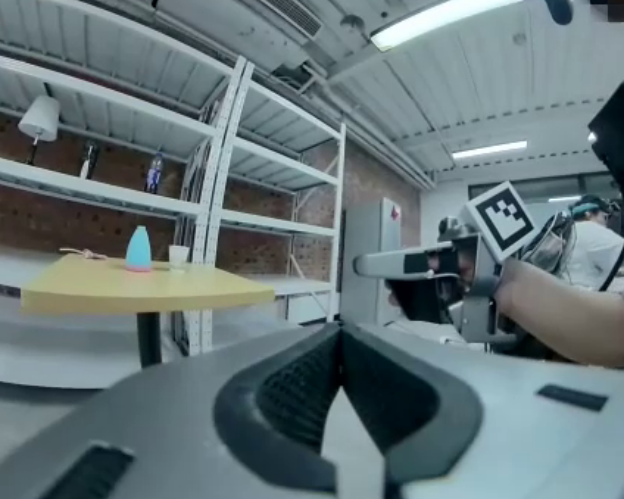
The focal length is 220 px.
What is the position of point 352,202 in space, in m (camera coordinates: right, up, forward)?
(0.557, 0.651, 2.998)

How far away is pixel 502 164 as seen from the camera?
3527 mm

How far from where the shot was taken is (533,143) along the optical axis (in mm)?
2519

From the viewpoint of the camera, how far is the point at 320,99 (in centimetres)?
209.3

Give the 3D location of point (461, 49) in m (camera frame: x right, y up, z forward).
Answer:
(1.437, 1.950, 1.346)

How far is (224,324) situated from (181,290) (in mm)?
1453

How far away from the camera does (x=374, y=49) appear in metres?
1.537

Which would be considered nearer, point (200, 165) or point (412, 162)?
point (200, 165)

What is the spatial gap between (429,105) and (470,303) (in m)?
3.259

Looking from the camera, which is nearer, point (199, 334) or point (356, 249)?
point (199, 334)

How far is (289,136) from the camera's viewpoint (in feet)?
6.033

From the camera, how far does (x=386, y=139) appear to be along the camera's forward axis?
2776 millimetres

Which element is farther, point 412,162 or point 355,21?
point 412,162

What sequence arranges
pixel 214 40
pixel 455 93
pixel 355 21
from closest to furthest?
pixel 355 21 < pixel 214 40 < pixel 455 93

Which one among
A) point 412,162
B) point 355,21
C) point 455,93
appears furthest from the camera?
point 412,162

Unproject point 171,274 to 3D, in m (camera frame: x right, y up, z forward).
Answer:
(-0.458, -0.091, 0.688)

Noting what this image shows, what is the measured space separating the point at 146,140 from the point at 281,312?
182.1 cm

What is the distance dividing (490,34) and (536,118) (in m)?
1.611

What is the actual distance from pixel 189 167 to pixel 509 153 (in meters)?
5.208

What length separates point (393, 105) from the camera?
8.201 ft

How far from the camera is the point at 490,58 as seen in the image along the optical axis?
1.319 m

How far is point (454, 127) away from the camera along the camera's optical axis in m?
2.670

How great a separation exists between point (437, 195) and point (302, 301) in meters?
4.230
